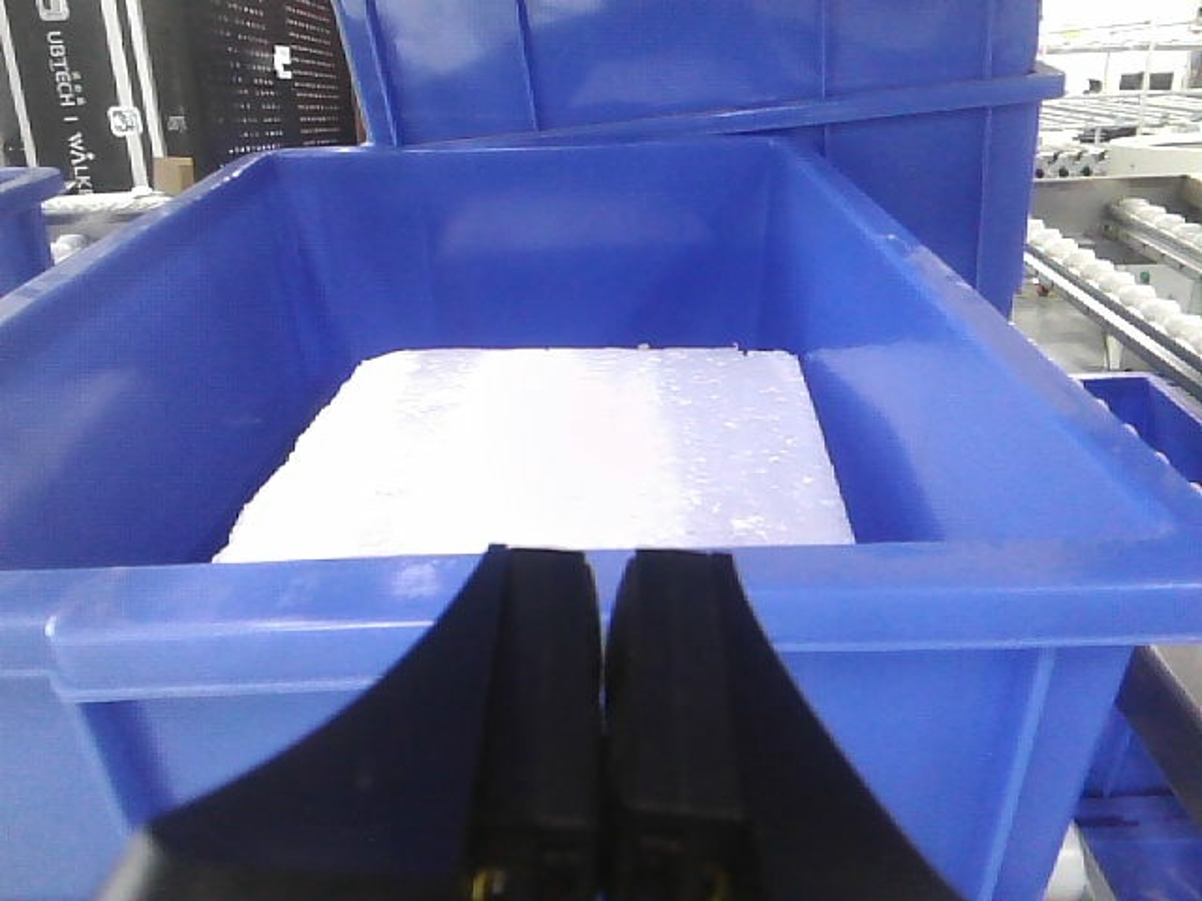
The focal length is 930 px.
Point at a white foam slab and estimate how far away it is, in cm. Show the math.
Pixel: (447, 451)
Edge pixels: (292, 456), (824, 441)
Size in the image = sqrt((824 - 292)^2 + (456 - 441)^2) = 532 px
Physical size ≈ 24.7 cm
Depth = focal length * physical size / size in the image = 930 * 24.7 / 532 = 43.2 cm
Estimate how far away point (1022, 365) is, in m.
0.269
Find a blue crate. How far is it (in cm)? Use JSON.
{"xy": [958, 646], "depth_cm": 18.3}
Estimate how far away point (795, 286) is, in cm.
52.8
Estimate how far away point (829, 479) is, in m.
0.383
